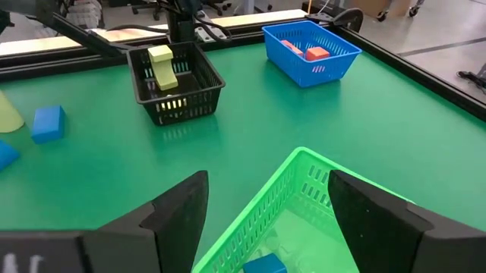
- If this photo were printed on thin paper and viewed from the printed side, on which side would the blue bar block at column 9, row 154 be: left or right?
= left
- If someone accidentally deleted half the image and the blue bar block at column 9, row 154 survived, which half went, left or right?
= right
